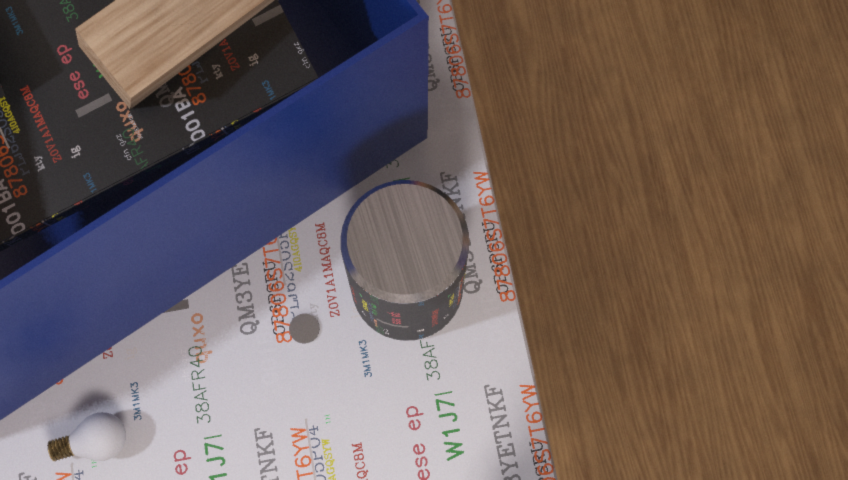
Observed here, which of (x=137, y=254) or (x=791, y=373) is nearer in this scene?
(x=137, y=254)

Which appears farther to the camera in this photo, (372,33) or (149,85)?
(372,33)

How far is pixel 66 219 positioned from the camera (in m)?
0.721

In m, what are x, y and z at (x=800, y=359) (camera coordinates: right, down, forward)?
(0.520, 0.165, 1.468)

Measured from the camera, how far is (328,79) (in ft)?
1.865

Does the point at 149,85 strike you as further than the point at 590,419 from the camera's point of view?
No

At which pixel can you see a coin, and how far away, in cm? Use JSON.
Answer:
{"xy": [304, 328], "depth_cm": 69.9}

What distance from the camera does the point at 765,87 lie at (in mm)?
1591

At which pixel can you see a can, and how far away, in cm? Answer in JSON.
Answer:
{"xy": [405, 258], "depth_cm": 60.1}

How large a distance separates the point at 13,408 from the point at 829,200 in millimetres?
1217

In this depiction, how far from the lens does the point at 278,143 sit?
59.6 centimetres

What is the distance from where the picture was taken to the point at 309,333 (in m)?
0.698

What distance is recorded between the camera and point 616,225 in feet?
5.006

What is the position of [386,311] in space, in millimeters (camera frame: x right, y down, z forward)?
(-22, 42, 624)

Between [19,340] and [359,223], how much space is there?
202 mm

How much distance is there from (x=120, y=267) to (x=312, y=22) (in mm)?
254

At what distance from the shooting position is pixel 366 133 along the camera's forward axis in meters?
0.665

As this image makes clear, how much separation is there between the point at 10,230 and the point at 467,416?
302 millimetres

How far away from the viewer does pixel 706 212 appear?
1532 mm
